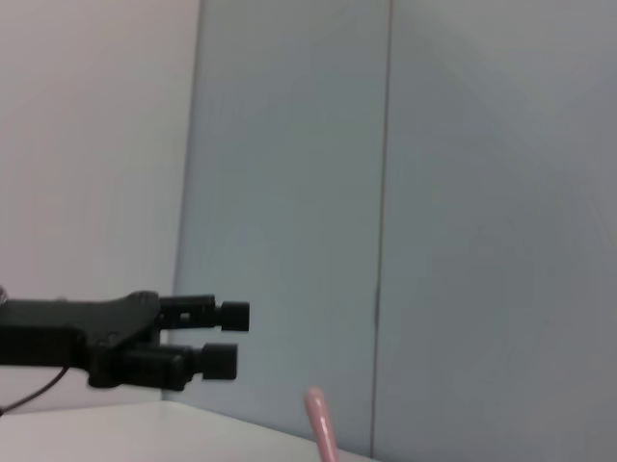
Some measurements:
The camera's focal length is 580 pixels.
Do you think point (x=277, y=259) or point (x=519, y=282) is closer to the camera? Point (x=519, y=282)
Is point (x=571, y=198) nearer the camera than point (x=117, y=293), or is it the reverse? Point (x=571, y=198)
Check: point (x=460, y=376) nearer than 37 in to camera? Yes
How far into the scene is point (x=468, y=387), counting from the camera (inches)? Approx. 24.9 in
